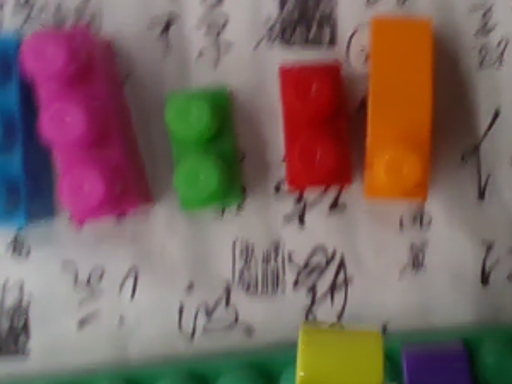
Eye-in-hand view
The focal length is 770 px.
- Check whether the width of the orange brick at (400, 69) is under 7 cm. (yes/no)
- Yes.
